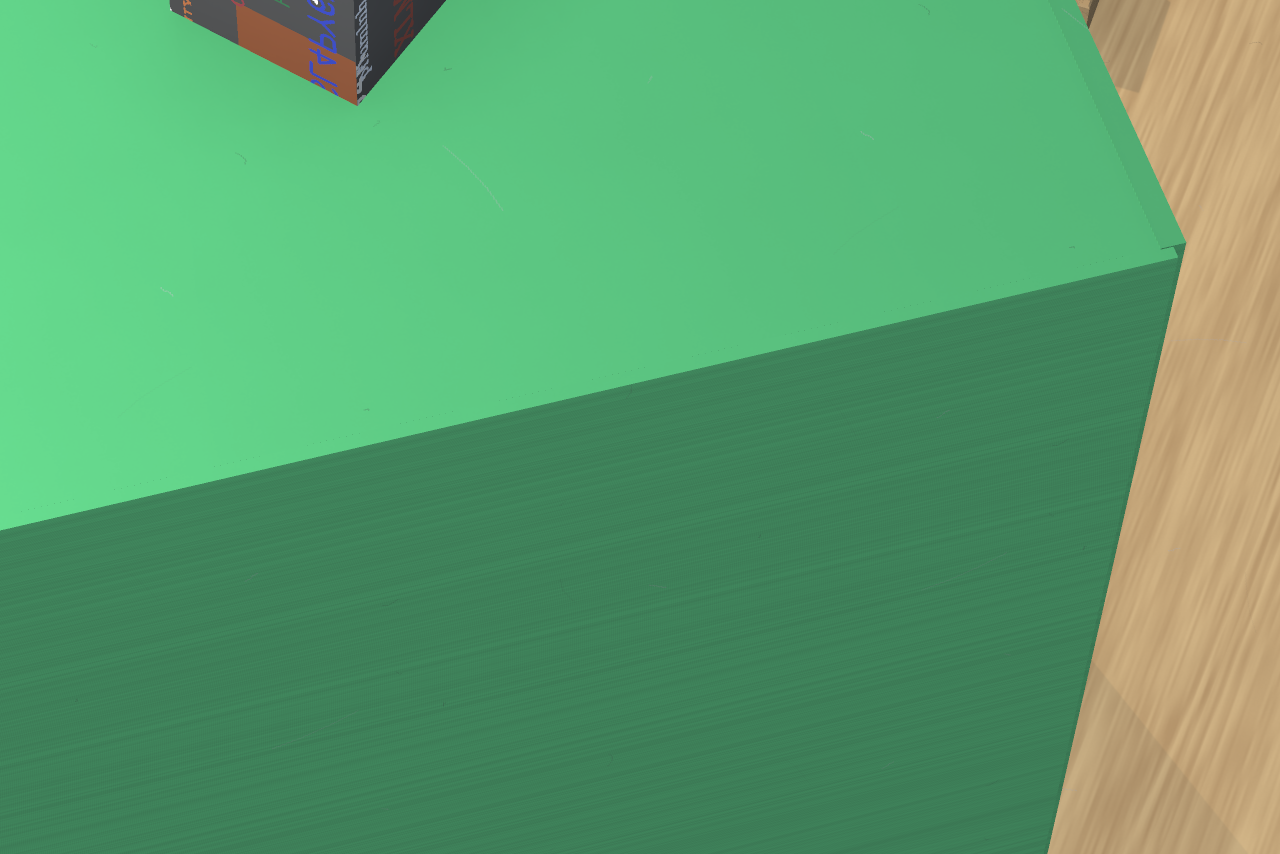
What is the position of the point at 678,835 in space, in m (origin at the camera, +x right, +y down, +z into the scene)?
(0.011, 0.121, 1.289)

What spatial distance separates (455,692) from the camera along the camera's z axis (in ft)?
3.877

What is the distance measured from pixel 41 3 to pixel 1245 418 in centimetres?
67.9

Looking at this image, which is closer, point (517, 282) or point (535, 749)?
point (517, 282)

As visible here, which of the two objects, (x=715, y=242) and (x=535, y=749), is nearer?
(x=715, y=242)

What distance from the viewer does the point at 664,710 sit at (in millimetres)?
1224

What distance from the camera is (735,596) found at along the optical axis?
1184 millimetres

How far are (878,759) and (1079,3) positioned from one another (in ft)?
1.848

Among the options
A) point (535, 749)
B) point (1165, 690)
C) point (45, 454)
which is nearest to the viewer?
point (45, 454)

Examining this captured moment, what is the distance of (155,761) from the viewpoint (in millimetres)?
1164

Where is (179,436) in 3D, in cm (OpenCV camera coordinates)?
(-11.3, 0.2, 107.0)

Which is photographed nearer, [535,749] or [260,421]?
[260,421]

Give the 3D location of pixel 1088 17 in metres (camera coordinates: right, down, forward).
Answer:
(0.183, -0.167, 1.777)

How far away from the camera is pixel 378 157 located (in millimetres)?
1120

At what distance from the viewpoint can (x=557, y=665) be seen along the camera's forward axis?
3.891ft

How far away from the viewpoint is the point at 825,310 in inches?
43.19

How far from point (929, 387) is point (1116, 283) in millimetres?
56

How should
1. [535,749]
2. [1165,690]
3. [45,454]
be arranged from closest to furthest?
[45,454], [535,749], [1165,690]

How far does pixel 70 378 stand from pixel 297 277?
63 mm

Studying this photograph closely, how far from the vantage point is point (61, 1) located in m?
1.145

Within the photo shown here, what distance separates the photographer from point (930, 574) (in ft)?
3.957

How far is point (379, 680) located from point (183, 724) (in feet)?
0.176
